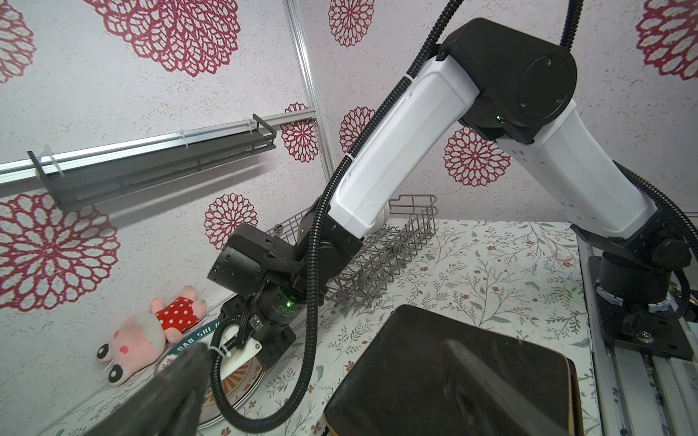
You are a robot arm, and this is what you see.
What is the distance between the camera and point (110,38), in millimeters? It's about 527 millimeters away.
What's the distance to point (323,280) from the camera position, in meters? 0.266 meters or so.
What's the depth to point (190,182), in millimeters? It's roughly 661 millimeters from the lens.
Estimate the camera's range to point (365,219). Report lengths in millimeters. About 269 millimeters from the camera.
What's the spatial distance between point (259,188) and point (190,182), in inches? It's about 8.2 inches.
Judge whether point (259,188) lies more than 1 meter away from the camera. No
